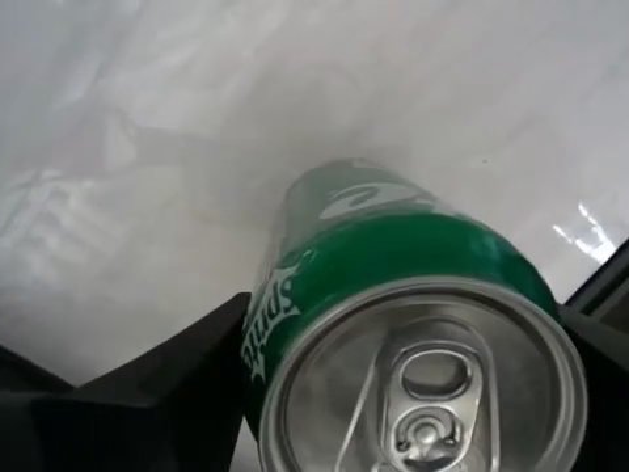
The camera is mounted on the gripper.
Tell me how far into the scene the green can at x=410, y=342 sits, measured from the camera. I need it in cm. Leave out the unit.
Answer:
6.9
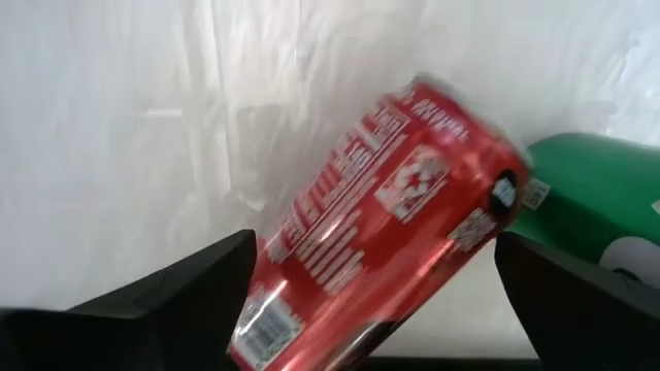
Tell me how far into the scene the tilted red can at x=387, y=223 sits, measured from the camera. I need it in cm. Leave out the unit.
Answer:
9.5
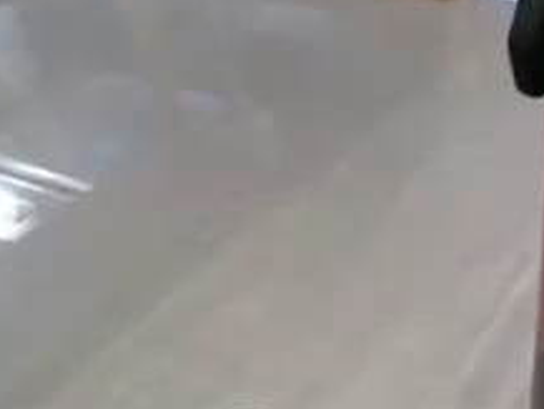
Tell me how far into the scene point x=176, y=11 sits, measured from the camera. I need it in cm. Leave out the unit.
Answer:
45.6
